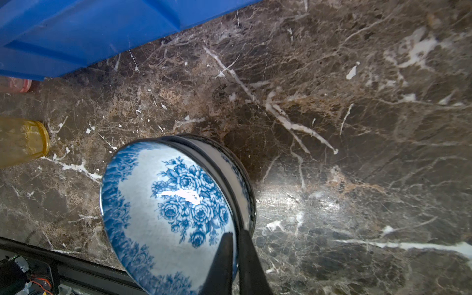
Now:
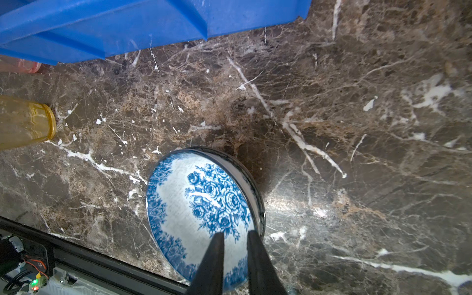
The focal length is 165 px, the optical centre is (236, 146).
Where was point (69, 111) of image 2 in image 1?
[60, 125]
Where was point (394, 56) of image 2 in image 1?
[371, 17]
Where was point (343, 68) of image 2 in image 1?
[320, 39]
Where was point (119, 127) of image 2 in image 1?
[108, 133]
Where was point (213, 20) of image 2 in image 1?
[181, 8]
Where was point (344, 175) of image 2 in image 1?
[335, 151]
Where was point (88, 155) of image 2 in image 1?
[82, 166]
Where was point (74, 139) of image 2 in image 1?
[67, 151]
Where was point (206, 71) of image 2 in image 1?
[185, 64]
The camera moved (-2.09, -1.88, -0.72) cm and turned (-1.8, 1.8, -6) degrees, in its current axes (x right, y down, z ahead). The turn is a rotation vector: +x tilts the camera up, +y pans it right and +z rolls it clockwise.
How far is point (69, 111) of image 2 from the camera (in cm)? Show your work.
Same point in image 1: (60, 125)
Lens distortion: small
With the camera's turn undone = (60, 125) rotated by (1.8, -1.8, 6) degrees = (51, 100)
Shift in x = 51 − 69 = -18 px
Pixels from centre = 51 − 236 = -185 px
Depth = (focal length × move right − pixels from centre × move ahead) / shift = (165 × (-2.09) − (-185) × (-0.72)) / (-18) = (-344.85 − 133.2) / (-18) = -478.05 / (-18) = 26.6 cm
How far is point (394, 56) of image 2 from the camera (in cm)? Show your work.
Same point in image 1: (371, 17)
Lens distortion: small, but non-square pixels can throw off triangulation
Depth by eye ≈ 14.6 cm
